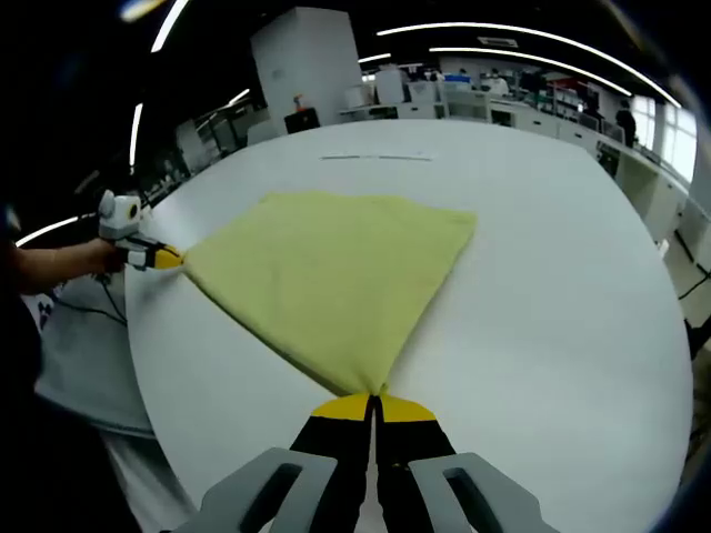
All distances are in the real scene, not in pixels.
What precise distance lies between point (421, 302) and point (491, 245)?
4.11 inches

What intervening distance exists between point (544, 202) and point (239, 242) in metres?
0.43

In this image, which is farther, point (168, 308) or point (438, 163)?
point (438, 163)

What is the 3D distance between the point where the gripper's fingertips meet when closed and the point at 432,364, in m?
0.03

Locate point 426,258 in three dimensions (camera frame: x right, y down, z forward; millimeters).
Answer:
(49, -24, 197)

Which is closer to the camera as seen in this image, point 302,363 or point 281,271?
point 302,363

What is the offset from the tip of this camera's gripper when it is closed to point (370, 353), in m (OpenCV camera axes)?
(-0.010, -0.013, 0.016)

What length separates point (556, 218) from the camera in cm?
22.3

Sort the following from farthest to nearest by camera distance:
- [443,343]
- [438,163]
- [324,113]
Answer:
1. [324,113]
2. [438,163]
3. [443,343]

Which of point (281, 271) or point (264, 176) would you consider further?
point (264, 176)

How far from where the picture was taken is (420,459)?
59 mm

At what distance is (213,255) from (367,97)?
2723 millimetres

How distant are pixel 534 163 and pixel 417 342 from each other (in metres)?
0.47

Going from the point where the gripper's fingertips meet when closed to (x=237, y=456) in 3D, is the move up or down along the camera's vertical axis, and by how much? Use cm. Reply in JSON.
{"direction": "down", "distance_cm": 6.1}

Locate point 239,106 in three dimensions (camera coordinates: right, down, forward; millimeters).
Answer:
(-2899, -4035, 3495)

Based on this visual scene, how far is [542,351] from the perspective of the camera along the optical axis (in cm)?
12.7

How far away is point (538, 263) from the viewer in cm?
18.0

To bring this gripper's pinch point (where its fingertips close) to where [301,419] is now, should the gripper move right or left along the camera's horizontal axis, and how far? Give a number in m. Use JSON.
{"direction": "left", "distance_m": 0.054}

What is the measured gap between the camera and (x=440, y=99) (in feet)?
5.51

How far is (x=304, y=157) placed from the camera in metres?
0.59

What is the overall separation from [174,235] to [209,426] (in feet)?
1.76

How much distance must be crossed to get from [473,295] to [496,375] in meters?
0.07

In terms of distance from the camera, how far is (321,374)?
0.478ft

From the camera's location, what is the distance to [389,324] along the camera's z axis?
0.16m

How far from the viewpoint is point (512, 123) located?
1.44m

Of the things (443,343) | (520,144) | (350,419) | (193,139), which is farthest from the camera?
(193,139)

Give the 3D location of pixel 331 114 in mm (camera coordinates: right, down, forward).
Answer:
(-480, -2190, 2399)
